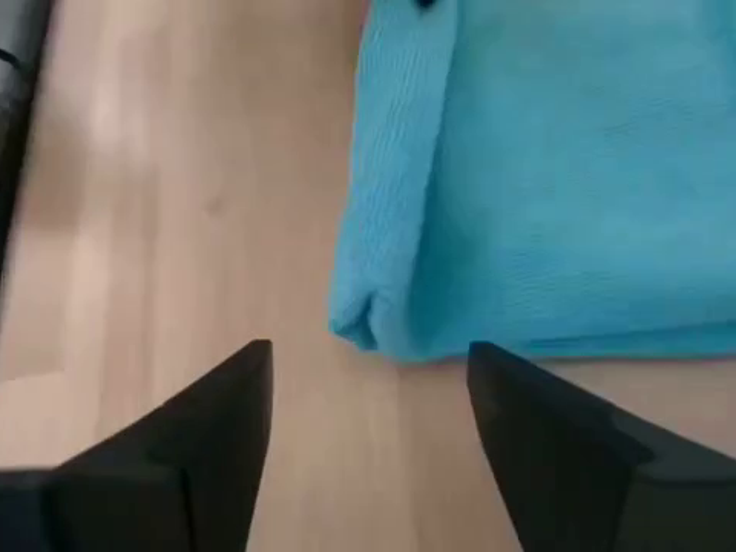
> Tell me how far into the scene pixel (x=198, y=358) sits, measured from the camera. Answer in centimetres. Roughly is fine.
18 centimetres.
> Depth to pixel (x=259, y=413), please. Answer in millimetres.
85 millimetres.
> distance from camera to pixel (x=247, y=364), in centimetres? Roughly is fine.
8 centimetres.
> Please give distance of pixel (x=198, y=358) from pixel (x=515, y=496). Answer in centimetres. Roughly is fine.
13 centimetres.
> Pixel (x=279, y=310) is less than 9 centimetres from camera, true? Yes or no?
No.
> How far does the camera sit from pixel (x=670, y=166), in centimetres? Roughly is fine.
14 centimetres.
